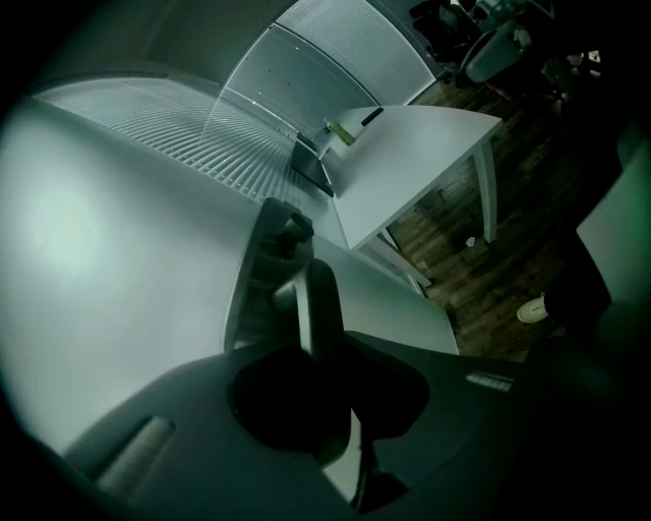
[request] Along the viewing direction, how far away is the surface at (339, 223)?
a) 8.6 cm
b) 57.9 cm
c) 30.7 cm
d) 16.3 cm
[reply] b
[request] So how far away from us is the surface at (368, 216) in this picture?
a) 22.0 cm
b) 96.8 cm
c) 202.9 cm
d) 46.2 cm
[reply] d
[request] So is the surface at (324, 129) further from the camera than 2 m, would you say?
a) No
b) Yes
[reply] a
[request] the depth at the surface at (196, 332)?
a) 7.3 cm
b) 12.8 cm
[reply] b
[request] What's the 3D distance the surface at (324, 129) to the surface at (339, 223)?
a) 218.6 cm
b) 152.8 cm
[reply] b
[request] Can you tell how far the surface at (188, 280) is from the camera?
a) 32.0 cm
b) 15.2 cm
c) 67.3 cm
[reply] b
